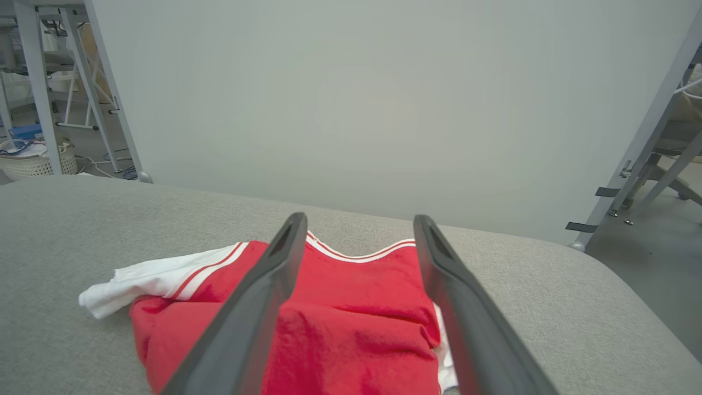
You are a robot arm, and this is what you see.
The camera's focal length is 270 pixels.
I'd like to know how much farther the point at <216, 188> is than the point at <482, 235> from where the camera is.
Looks like 13.2 inches.
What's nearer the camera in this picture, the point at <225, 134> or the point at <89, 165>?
The point at <225, 134>.
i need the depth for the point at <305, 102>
23.1 inches from the camera.
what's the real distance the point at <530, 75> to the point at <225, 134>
It comes to 26.4 inches.
